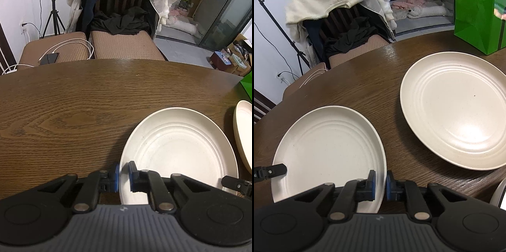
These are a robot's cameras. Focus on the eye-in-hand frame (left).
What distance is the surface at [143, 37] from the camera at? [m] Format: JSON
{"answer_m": 0.774}

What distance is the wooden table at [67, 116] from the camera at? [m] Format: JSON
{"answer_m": 0.195}

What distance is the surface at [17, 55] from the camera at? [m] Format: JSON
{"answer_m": 0.717}

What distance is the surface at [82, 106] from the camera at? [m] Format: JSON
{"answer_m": 0.206}

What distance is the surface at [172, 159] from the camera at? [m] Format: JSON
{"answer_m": 0.194}

